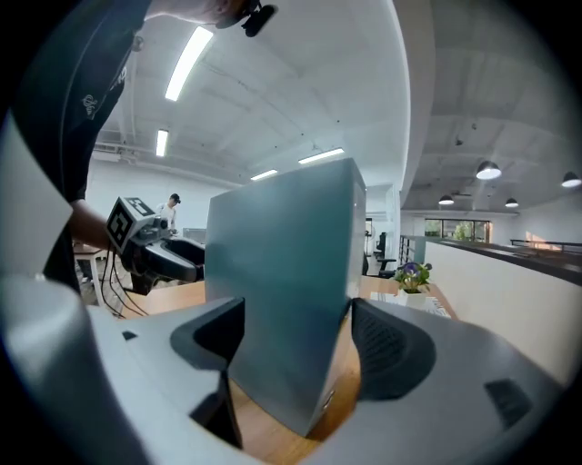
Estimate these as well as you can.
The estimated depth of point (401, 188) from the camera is 2.87 m.
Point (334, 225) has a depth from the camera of 0.08 m.
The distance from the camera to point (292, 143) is 3.75 m.
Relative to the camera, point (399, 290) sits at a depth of 0.33 m.
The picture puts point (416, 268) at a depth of 0.30 m.
